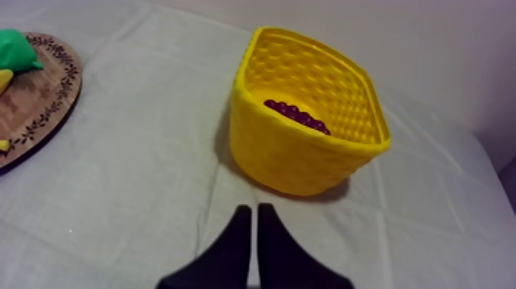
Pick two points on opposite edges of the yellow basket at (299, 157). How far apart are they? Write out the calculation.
Actual size ≈ 16.2 cm
Edge pixels: (232, 89), (383, 152)
Apparent size = √((383 − 232)² + (152 − 89)²) = 164 px
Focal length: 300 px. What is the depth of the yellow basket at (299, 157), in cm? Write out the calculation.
Distance = focal length × actual size / apparent size = 300 × 16.2 / 164 = 29.6 cm
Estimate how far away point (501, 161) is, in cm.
79.9
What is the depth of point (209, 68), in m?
0.460
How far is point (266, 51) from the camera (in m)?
0.417
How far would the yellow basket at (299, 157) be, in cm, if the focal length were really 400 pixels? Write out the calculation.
Distance = focal length × actual size / apparent size = 400 × 16.2 / 164 = 39.5 cm
